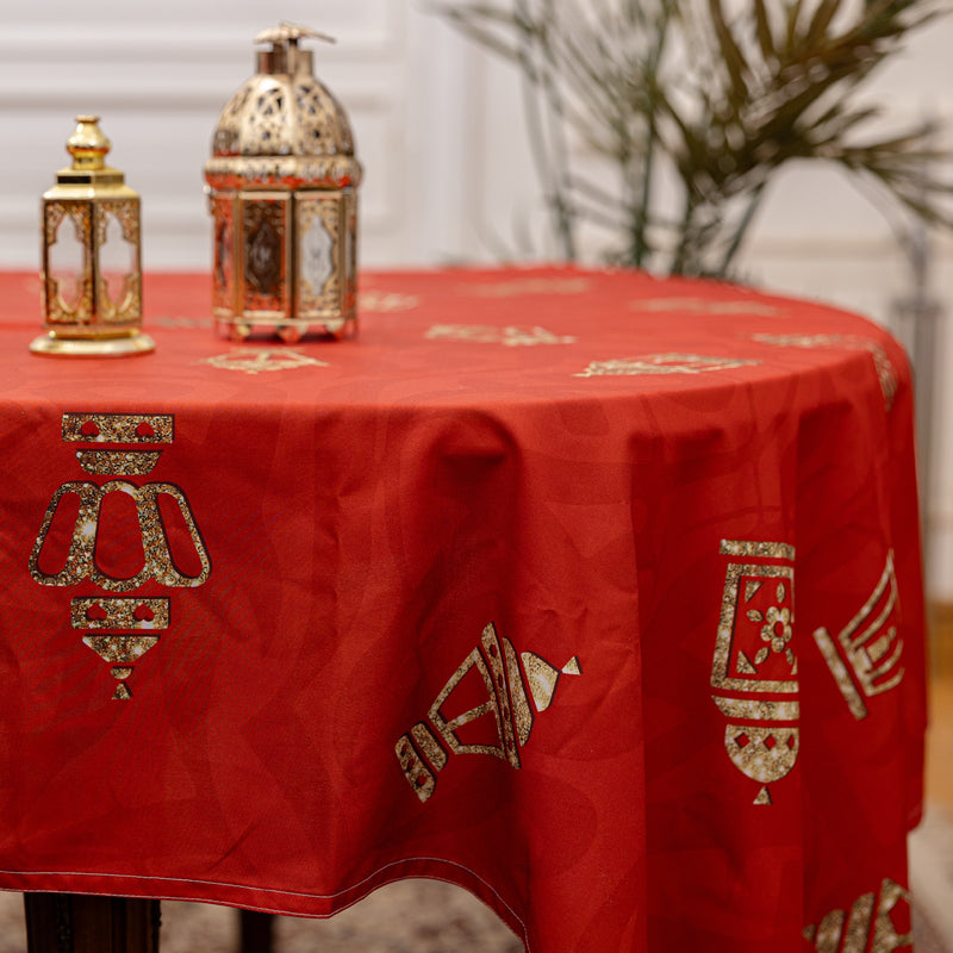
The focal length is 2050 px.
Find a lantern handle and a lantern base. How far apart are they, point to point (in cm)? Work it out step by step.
Lantern handle: at (291, 35), depth ≈ 140.2 cm
Lantern base: at (286, 328), depth ≈ 140.7 cm
Gap across the image ≈ 20.0 cm
Depth gap = 140.7 − 140.2 = 0.5 cm
Distance = √(gap across the image² + depth gap²) = √(20.0² + 0.5²) = 20.0 cm
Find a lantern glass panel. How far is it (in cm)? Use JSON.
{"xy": [68, 262], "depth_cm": 135.3}
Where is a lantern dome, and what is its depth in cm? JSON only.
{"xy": [284, 124], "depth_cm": 139.0}
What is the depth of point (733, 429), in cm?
122.7
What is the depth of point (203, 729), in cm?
118.9
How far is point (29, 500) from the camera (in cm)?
117.0
